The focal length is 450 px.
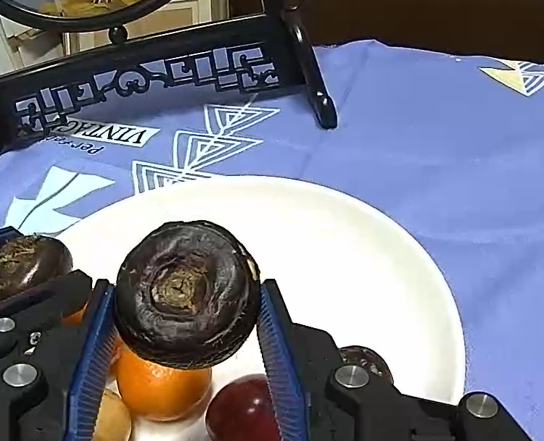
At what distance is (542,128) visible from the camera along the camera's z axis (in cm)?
35.7

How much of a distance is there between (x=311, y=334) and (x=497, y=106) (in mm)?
397

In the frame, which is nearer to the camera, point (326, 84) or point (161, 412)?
point (161, 412)

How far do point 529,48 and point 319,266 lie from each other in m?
0.945

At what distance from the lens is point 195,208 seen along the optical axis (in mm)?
299

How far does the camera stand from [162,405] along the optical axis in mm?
185

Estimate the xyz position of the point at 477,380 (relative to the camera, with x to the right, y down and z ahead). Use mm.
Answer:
(109, 84, 205)

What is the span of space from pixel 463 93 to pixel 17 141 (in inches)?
19.71

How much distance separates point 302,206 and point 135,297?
0.186 meters

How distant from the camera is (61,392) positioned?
0.071 m

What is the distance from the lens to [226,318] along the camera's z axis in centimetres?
11.0

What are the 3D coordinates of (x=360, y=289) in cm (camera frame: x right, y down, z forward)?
(5.1, 3.9, 24.9)

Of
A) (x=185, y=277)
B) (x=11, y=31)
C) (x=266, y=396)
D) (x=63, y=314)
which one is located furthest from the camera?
(x=11, y=31)

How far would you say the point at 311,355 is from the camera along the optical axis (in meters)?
0.090

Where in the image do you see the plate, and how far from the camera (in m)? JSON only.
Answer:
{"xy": [367, 236], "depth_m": 0.259}

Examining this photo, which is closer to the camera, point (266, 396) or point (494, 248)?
point (266, 396)

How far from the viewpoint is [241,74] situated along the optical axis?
1.470 feet

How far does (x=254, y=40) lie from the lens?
1.400 ft
